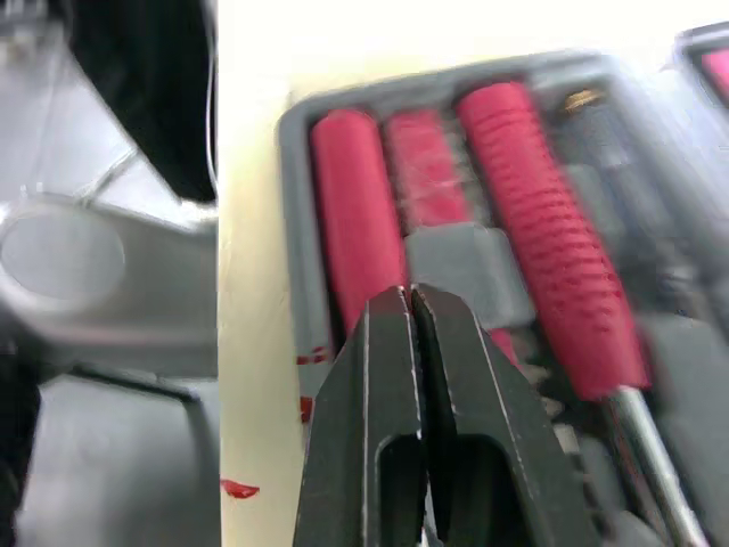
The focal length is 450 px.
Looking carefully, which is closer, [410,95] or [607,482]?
[607,482]

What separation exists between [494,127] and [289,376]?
0.093 metres

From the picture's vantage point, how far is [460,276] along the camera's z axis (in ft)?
0.363

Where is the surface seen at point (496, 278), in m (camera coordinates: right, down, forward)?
(0.032, 0.002, 0.111)

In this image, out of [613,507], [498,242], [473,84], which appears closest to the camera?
[613,507]

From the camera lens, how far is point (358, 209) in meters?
0.118

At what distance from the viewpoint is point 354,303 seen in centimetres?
10.9

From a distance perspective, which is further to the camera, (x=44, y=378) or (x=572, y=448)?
(x=44, y=378)

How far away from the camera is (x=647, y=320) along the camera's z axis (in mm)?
110

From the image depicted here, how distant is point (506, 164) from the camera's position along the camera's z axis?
5.05 inches

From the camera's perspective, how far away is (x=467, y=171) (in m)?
0.129

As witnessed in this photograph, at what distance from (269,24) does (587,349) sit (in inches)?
6.70

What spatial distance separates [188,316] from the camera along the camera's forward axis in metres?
0.260

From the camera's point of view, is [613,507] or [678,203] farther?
[678,203]

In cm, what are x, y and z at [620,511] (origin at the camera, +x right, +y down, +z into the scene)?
(5.2, 4.9, 9.1)

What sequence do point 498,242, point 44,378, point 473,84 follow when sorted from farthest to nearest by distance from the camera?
1. point 44,378
2. point 473,84
3. point 498,242

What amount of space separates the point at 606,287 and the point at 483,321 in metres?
0.032

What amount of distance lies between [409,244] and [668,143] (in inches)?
3.15

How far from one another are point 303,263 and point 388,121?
54 mm

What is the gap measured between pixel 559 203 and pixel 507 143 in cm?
2.4

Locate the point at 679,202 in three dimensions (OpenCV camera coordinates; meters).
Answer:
(0.086, -0.019, 0.121)

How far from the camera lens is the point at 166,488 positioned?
0.772 meters

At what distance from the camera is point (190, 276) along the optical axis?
0.869 feet
